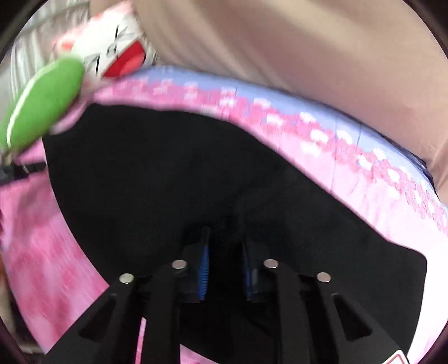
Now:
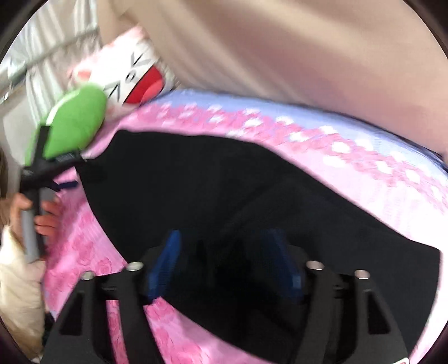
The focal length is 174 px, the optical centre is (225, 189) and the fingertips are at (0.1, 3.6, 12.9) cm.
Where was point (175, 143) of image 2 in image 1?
[146, 119]
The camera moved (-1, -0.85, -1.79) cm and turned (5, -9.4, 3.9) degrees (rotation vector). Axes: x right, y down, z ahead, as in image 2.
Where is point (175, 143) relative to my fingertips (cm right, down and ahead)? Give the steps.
In image 1: (146, 119)
Lens distortion: too large to triangulate
Estimated depth ≈ 27.1 cm
Right of the camera ≈ -8.1 cm
Down from the camera ≈ -7.6 cm
Offset = (right, down, depth) - fingertips = (-8.1, -7.6, 27.1) - (0.1, 3.6, 12.9) = (-8.2, -11.2, 14.2) cm
Between the fingers? no
